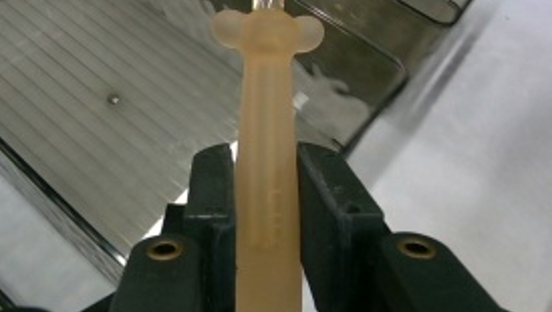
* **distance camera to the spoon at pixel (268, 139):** 3.3 in.
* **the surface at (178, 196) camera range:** 9.2 in.
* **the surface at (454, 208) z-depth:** 10.8 in.
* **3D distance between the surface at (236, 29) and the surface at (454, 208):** 8.9 in.
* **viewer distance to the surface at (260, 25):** 3.3 in.
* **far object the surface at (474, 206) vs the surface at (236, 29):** The surface at (474, 206).
